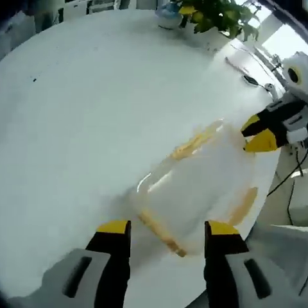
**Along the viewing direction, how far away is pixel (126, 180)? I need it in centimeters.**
18.9 centimeters

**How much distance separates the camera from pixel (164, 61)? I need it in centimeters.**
30.5 centimeters

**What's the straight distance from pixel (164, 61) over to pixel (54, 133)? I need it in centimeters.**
31.0 centimeters

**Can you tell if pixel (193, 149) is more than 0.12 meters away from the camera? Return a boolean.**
true

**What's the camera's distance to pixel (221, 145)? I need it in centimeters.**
24.9 centimeters

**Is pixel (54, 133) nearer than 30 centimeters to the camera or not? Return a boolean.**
true

